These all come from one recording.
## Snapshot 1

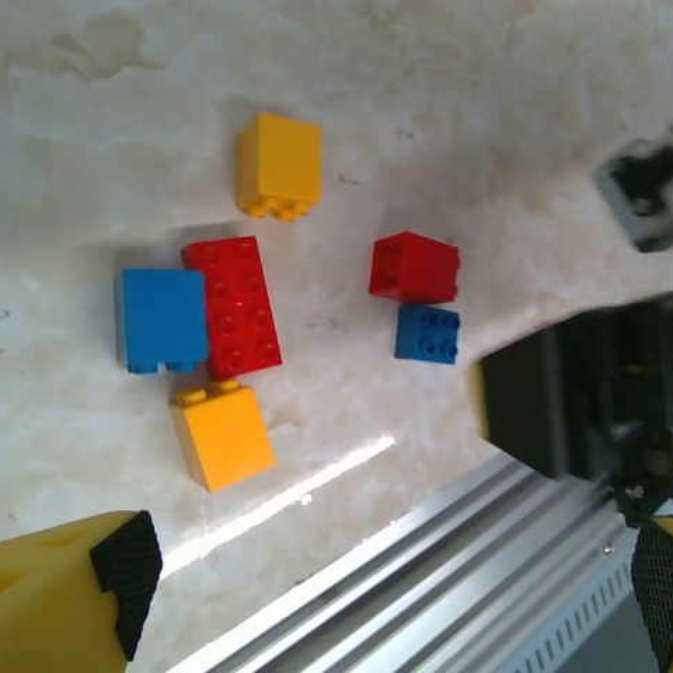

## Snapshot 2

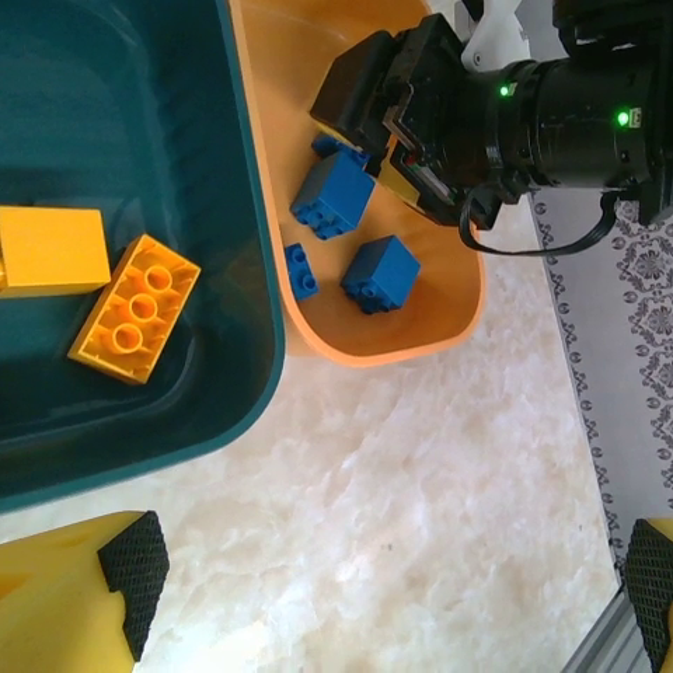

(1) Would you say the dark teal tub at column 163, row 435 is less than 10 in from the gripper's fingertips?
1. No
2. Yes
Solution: 2
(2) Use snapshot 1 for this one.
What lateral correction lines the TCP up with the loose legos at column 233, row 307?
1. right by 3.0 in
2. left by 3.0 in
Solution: 2
